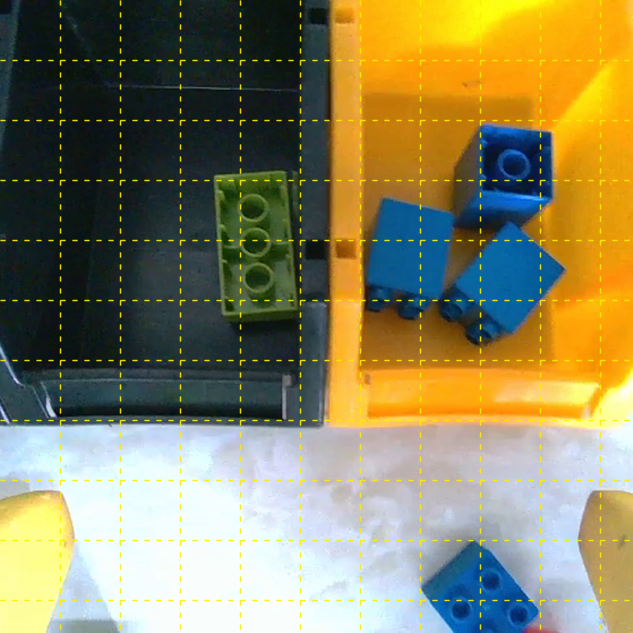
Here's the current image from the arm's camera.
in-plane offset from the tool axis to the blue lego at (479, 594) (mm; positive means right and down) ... (+61, +113)
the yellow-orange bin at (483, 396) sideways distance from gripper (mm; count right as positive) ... +61
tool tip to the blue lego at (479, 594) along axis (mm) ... 68
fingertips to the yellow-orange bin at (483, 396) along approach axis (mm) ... 98
